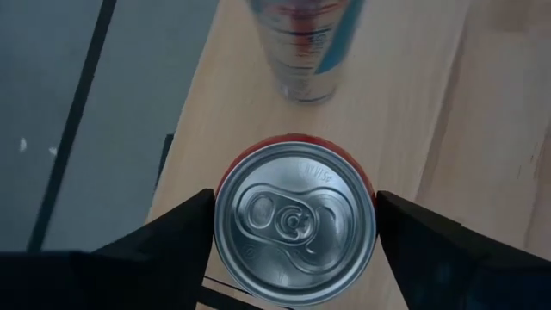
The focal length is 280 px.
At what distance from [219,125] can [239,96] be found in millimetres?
28

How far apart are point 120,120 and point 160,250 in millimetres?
1462

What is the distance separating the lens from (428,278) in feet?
0.244

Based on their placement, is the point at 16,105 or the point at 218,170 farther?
the point at 16,105

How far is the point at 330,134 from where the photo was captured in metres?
0.213

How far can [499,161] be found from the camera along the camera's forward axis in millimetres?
331

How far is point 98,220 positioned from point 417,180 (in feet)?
4.783

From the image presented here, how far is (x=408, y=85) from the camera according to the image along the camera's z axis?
209mm

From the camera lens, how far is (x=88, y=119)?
1.340 meters

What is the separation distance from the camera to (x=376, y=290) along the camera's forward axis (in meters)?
0.198

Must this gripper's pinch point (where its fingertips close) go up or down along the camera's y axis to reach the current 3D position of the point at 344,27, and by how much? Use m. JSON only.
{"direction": "up", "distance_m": 0.074}

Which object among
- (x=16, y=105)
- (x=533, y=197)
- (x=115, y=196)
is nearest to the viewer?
(x=533, y=197)

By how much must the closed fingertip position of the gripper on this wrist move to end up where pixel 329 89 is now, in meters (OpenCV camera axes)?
(0.025, -0.066, 0.080)

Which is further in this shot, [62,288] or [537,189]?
[537,189]

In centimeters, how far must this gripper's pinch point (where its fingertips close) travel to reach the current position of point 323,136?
11.2

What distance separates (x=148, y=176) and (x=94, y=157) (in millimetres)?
299

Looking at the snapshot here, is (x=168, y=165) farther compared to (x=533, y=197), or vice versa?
(x=533, y=197)

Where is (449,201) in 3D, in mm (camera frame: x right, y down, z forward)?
(208, 52, 334)

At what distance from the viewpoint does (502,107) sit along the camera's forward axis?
336mm

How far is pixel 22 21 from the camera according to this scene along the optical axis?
143.7 cm

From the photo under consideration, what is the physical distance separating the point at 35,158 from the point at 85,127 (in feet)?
0.982

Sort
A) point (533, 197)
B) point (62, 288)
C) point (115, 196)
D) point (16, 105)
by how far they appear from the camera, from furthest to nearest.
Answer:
1. point (16, 105)
2. point (115, 196)
3. point (533, 197)
4. point (62, 288)

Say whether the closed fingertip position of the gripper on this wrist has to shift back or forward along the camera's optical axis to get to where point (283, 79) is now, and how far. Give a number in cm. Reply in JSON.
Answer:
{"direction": "forward", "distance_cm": 6.3}

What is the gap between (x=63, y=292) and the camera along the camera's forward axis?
0.036 m

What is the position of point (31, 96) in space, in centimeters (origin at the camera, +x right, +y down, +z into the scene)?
(-124.1, -30.9, 139.0)

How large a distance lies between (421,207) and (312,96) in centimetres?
12.2

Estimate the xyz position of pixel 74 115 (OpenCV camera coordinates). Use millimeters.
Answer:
(-994, -207, 1350)
